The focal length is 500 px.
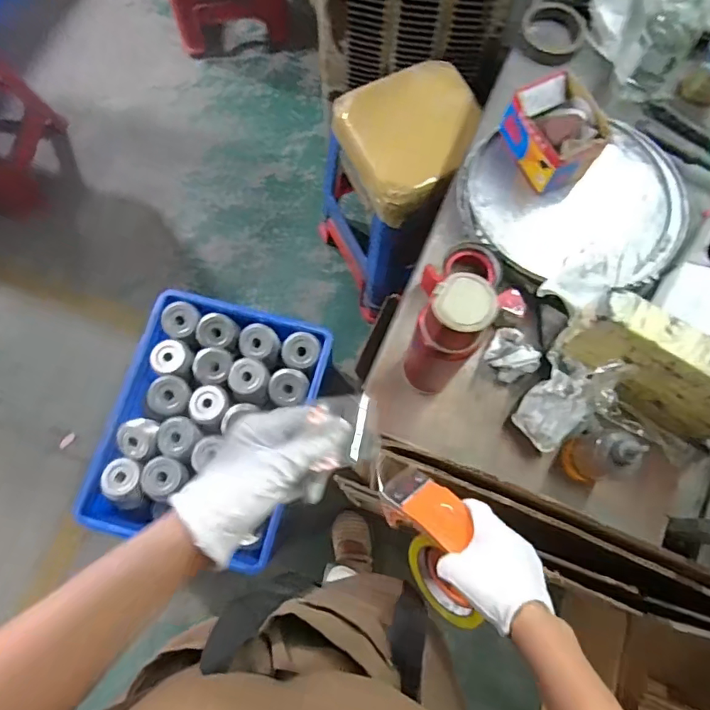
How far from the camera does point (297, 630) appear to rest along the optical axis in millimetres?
400

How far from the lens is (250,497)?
312mm

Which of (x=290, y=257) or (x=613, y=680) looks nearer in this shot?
(x=613, y=680)

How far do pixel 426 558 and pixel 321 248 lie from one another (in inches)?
47.63

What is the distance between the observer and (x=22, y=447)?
1.44 metres

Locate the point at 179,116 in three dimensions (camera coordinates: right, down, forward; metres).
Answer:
(-0.616, -0.838, 1.771)

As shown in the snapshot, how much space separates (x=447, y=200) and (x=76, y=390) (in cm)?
120.8

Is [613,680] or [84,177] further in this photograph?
[84,177]

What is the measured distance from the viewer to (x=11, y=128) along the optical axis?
1.70 m

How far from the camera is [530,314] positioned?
757mm

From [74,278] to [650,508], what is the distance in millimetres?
1492

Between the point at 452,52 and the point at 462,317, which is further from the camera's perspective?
the point at 452,52

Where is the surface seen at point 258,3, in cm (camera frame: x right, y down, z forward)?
(-36.2, -131.6, 188.8)

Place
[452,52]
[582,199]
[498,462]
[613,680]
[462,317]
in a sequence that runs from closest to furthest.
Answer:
1. [462,317]
2. [498,462]
3. [582,199]
4. [613,680]
5. [452,52]

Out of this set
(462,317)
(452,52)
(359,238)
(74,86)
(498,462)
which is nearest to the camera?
(462,317)

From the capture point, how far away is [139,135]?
5.676 feet

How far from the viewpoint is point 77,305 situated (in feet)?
4.78

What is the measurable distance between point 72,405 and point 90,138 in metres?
0.91

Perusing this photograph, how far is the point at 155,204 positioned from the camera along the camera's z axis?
5.400ft

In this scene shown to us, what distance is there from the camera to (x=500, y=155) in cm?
79.2

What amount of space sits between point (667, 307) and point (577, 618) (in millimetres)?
761

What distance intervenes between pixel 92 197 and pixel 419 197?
1122 mm

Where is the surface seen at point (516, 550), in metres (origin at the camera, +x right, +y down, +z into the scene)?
(0.166, 0.201, 0.519)
